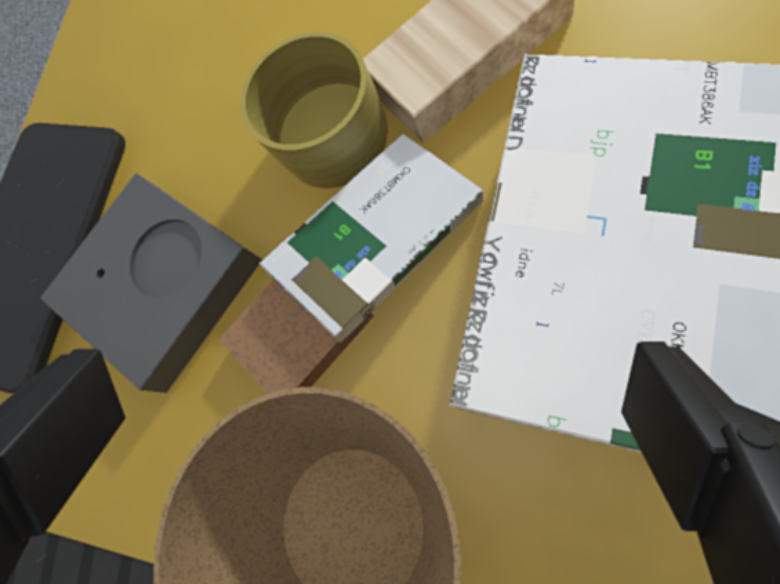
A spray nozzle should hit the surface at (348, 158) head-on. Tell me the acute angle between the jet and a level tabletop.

around 2°

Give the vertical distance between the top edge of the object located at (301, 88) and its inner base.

around 1.2 in

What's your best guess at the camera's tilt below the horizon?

around 68°

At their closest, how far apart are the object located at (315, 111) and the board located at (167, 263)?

around 1.6 in

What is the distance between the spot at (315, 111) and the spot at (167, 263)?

around 3.9 in

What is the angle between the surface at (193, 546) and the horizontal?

around 72°

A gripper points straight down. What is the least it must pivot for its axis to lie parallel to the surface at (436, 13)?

around 90°

